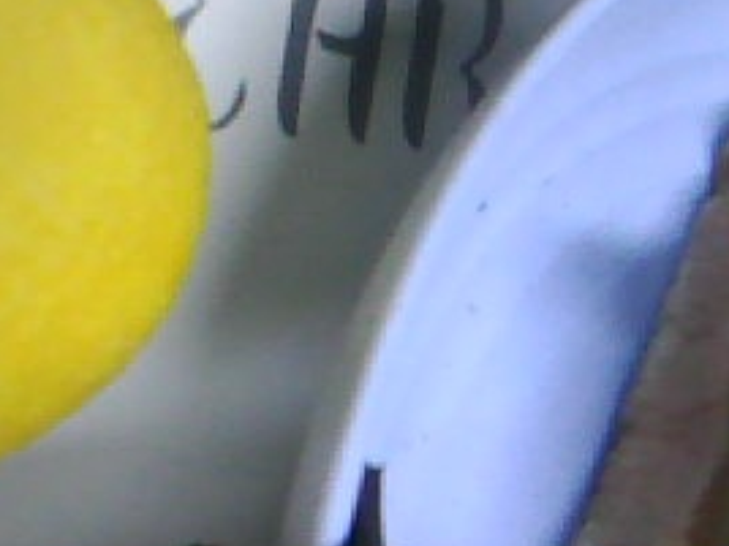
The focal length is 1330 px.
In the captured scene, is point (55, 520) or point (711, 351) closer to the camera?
point (55, 520)

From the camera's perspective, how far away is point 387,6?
191mm

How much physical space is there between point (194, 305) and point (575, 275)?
0.171 feet

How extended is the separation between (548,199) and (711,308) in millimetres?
25

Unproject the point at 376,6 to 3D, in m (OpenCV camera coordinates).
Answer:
(0.002, -0.037, 0.190)

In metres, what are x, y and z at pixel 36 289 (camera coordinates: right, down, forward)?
(-0.024, 0.001, 0.098)

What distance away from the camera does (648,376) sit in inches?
6.95

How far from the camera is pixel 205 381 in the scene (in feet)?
0.524

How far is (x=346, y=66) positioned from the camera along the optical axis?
184 millimetres

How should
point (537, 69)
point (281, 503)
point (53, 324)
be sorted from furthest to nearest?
1. point (281, 503)
2. point (537, 69)
3. point (53, 324)

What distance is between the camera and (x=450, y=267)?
6.40 inches

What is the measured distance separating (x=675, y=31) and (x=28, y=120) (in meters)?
0.107

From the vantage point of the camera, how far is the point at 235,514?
15.9cm

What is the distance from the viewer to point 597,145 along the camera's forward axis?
17.9 centimetres

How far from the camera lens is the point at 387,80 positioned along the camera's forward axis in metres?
0.188

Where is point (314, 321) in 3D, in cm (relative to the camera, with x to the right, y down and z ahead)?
(-0.7, 0.6, 17.2)

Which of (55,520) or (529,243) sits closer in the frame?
(55,520)

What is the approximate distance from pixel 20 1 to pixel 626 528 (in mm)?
101

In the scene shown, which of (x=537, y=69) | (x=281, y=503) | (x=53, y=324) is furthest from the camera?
(x=281, y=503)

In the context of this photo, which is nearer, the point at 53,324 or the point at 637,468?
the point at 53,324

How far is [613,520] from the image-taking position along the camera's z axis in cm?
16.5

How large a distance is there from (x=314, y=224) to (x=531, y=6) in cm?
5.9

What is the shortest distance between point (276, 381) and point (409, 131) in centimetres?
4.4
